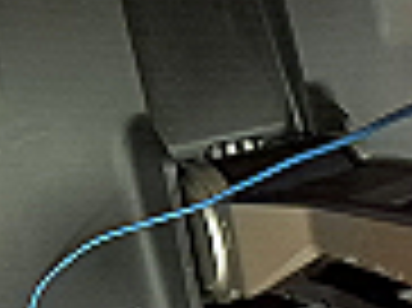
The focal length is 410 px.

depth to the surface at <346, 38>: 504mm
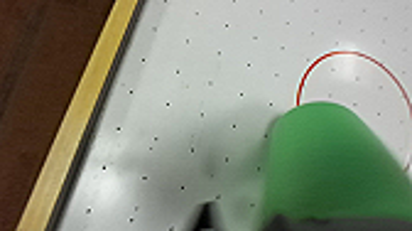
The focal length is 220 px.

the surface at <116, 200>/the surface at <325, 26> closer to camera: the surface at <116, 200>
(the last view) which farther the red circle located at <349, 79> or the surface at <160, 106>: the red circle located at <349, 79>
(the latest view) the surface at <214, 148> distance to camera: 169mm
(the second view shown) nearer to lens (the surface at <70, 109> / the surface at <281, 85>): the surface at <70, 109>
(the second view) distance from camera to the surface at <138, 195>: 150mm
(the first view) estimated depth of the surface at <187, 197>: 357mm
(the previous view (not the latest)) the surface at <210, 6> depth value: 483mm
